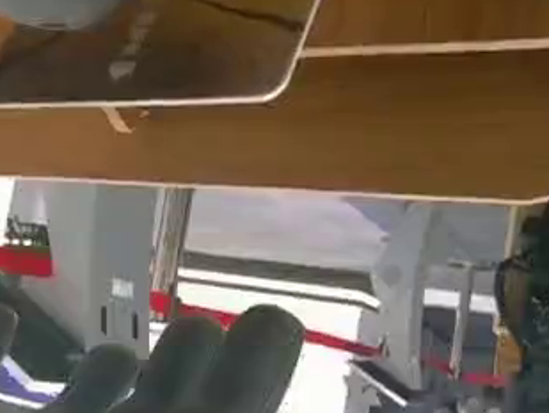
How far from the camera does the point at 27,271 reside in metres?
1.37

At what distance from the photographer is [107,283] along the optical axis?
1.31m

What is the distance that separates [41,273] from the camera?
4.446 feet

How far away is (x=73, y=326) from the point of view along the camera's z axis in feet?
4.15

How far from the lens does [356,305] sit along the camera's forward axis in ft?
22.80

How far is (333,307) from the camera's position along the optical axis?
699.5 cm

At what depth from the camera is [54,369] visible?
1137mm
